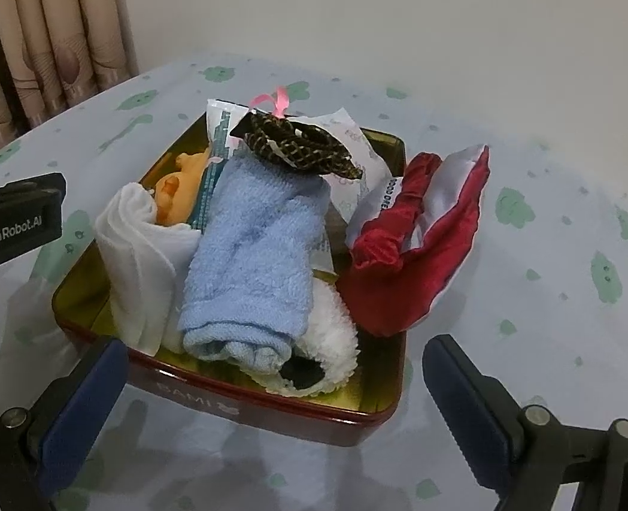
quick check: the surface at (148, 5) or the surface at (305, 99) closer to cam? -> The surface at (305, 99).
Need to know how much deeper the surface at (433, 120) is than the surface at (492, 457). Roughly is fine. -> Roughly 0.34 m.
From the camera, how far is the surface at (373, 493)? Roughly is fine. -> Roughly 0.15 m.
